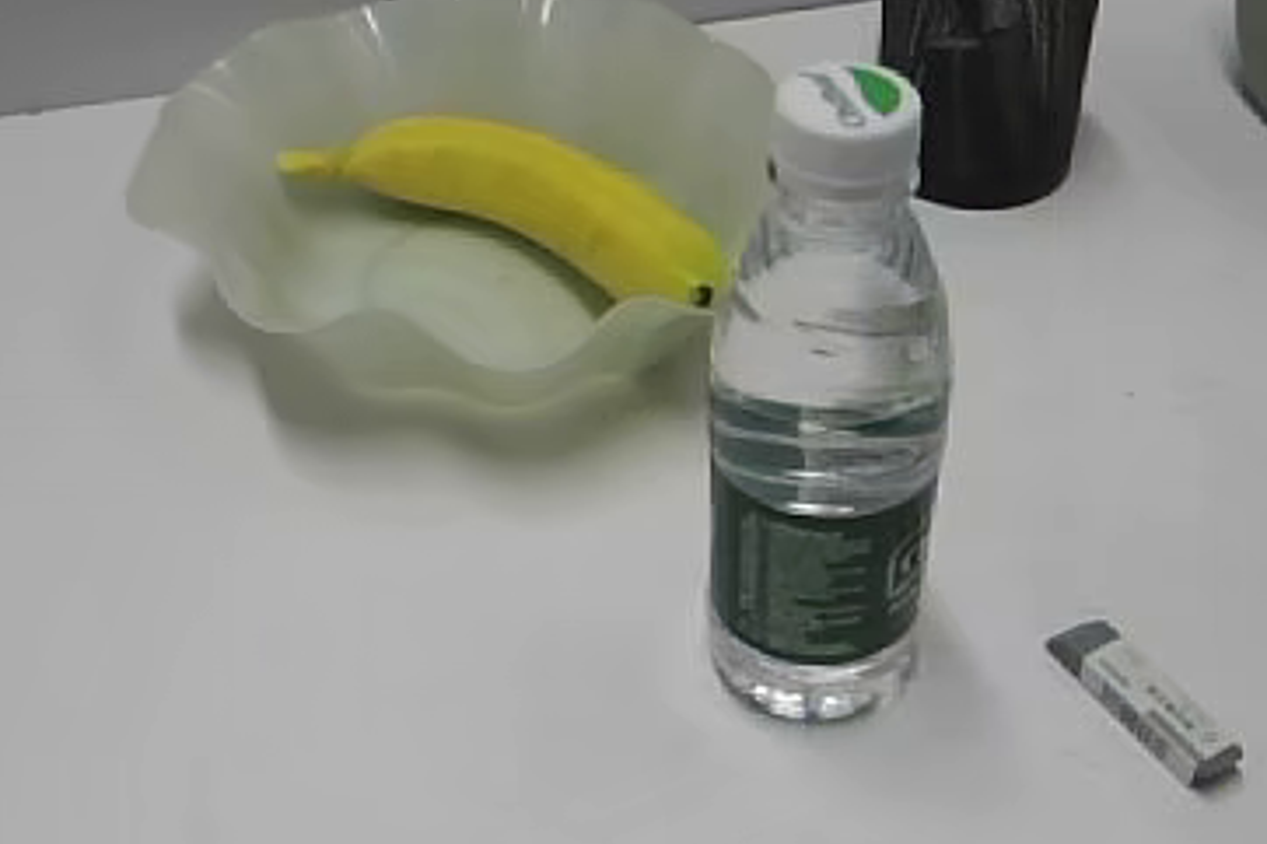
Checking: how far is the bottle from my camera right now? 39.8 centimeters
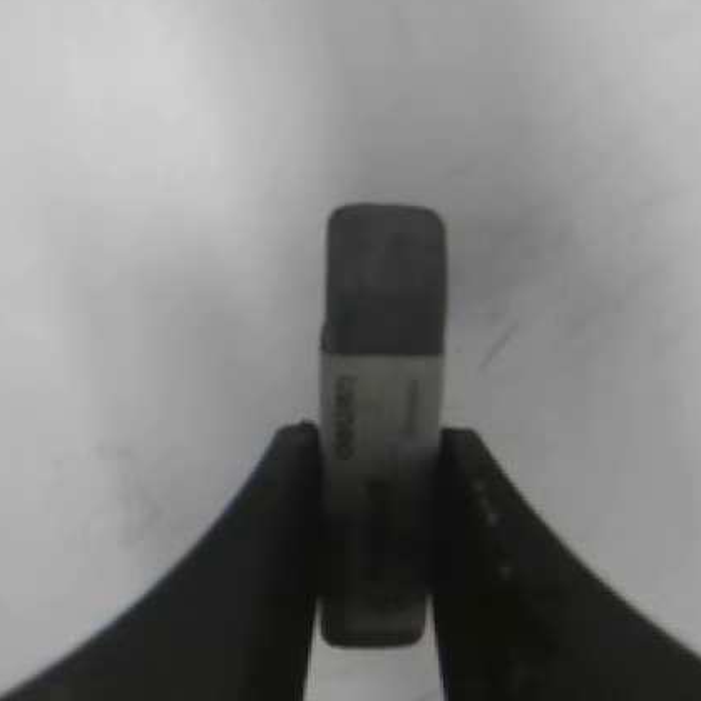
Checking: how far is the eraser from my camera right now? 10.4 centimeters
